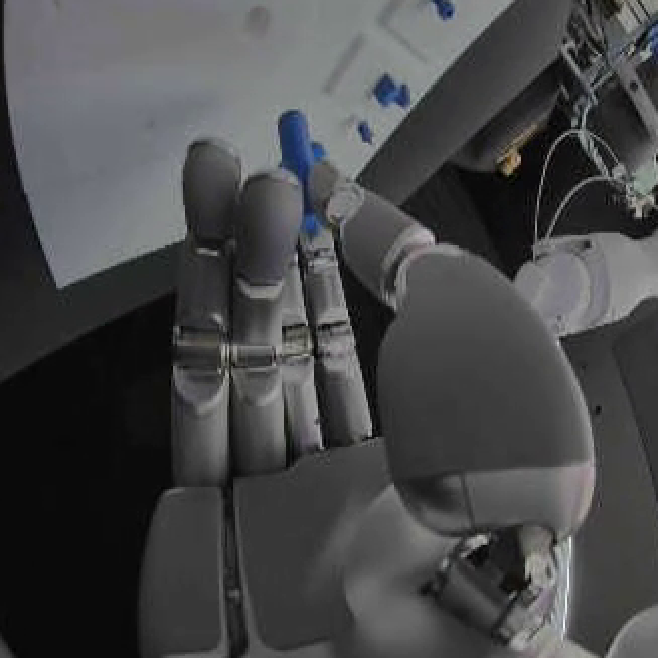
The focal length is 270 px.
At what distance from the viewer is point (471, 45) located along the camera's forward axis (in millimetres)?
219

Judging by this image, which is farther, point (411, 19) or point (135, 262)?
point (135, 262)

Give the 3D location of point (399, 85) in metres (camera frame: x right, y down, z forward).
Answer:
(0.070, -0.208, 0.233)

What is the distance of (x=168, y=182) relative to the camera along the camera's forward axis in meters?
0.17

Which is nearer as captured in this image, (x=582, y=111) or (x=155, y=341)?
(x=155, y=341)

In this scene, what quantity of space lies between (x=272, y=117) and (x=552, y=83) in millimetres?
1544

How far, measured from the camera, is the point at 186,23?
0.287 ft

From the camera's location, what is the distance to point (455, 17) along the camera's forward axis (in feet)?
0.53

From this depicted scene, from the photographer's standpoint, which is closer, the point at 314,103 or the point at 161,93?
the point at 161,93

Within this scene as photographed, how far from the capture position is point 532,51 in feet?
0.94

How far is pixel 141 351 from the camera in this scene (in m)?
0.31

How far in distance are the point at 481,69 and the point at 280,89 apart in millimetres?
336

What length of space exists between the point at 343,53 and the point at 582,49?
2.13 metres

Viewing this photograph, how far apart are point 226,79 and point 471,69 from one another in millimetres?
346

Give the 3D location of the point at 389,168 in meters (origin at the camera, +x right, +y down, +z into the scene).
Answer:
(0.111, -0.244, 0.464)

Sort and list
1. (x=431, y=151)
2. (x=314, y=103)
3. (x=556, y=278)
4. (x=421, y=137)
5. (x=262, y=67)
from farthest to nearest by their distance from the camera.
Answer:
(x=431, y=151), (x=421, y=137), (x=556, y=278), (x=314, y=103), (x=262, y=67)

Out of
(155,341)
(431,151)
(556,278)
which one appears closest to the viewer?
(556,278)

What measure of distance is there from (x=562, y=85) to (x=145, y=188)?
171.4 centimetres

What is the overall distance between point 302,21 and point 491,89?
0.47m

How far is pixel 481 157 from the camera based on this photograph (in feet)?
3.96

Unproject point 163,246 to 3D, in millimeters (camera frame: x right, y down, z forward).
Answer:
(-169, -61, 244)

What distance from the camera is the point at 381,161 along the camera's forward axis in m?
0.41

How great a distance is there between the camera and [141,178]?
0.15m
